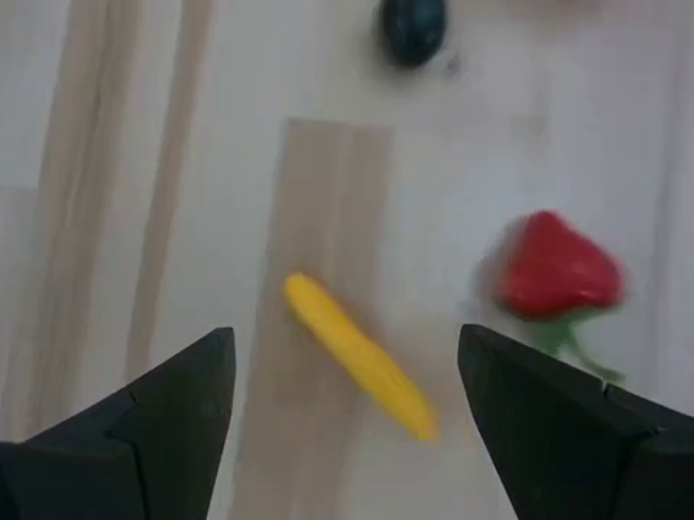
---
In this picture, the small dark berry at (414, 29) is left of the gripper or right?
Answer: Hmm, right.
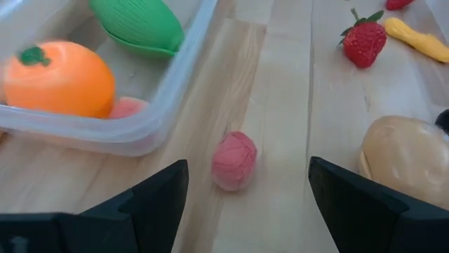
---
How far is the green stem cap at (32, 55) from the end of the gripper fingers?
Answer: Around 12.6 centimeters to the green stem cap at (32, 55).
